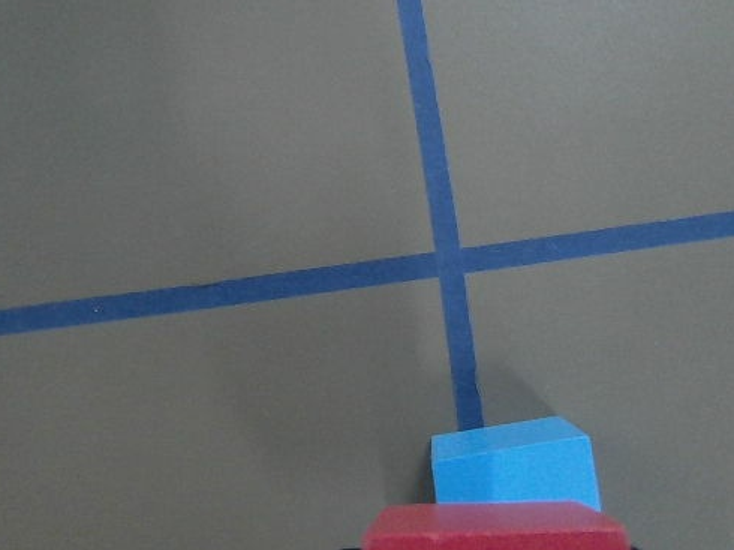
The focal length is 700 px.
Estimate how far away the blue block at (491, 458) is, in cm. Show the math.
Physical size ≈ 4.7 cm
Edges: (432, 456), (595, 464)
Apparent size = √((595 − 432)² + (464 − 456)²) = 163 px
Distance from the camera = focal length × physical size ÷ apparent size = 700 × 4.7 ÷ 163 = 20.2 cm
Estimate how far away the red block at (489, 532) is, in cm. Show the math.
Physical size ≈ 5.5 cm
Edges: (367, 532), (625, 532)
Apparent size = 625 − 367 = 258 px
Distance from the camera = focal length × physical size ÷ apparent size = 700 × 5.5 ÷ 258 = 14.9 cm
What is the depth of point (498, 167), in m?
0.26
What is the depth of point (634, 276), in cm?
25.6
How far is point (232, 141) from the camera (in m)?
0.26
